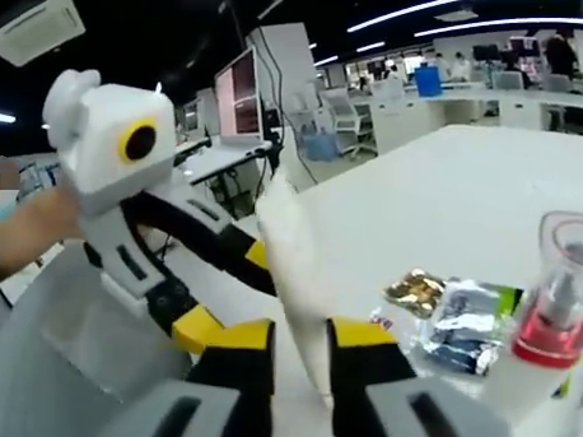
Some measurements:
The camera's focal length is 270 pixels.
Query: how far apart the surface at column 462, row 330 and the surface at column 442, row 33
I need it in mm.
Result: I get 6516 millimeters.
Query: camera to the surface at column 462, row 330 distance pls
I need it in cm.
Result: 19.5 centimeters.
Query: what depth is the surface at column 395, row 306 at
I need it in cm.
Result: The depth is 25.8 centimeters.
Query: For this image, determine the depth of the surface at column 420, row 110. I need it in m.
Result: The camera is 2.271 meters from the surface at column 420, row 110.
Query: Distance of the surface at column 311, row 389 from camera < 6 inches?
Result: no
